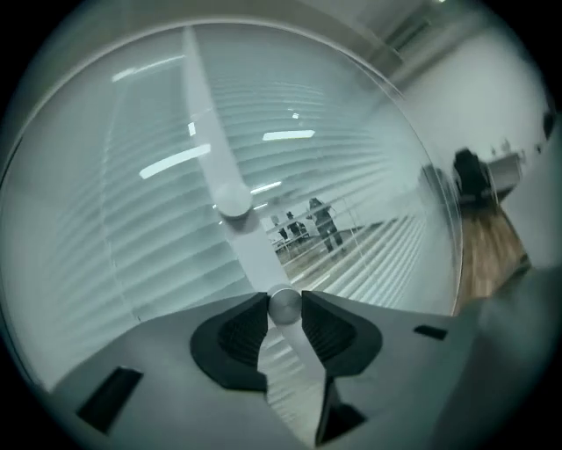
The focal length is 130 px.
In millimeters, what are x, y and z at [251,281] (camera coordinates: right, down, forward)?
(-28, 51, 114)

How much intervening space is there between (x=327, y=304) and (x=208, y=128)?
0.183m

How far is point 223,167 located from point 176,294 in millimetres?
126

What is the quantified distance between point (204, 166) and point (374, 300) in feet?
0.980

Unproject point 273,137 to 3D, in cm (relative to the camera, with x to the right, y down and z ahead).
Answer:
(-1.2, -12.7, 17.1)

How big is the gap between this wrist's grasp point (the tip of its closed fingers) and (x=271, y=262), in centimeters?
2.8

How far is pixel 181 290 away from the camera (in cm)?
9.9

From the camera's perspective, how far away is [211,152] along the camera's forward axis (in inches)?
4.10

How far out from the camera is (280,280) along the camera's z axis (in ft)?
0.357

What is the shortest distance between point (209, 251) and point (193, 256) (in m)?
0.016

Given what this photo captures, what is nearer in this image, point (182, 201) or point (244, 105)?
point (182, 201)

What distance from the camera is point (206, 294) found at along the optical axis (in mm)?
106

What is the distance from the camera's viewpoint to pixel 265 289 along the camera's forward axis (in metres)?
0.116

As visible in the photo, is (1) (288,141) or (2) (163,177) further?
(1) (288,141)

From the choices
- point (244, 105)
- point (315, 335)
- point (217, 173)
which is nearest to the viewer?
point (315, 335)

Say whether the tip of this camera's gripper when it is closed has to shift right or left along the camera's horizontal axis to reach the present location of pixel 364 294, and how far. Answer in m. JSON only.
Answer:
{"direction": "right", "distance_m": 0.123}

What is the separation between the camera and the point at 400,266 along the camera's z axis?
218mm

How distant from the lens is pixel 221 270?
11.4 cm

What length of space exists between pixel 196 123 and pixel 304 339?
25.1 cm

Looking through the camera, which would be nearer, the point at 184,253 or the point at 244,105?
the point at 184,253

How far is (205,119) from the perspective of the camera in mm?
107

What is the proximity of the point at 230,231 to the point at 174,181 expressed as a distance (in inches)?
3.44

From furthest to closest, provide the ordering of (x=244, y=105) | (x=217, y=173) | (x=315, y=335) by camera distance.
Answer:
(x=244, y=105) → (x=217, y=173) → (x=315, y=335)

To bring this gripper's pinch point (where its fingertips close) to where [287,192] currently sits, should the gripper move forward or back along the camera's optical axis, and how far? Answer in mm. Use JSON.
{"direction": "forward", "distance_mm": 51}

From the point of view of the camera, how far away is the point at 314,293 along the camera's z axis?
0.096 meters

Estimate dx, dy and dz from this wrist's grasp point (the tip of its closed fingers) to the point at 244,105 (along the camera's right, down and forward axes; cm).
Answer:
(-6.7, -24.4, 5.5)

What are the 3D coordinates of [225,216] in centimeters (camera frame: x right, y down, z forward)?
(-4.5, -0.7, 10.0)
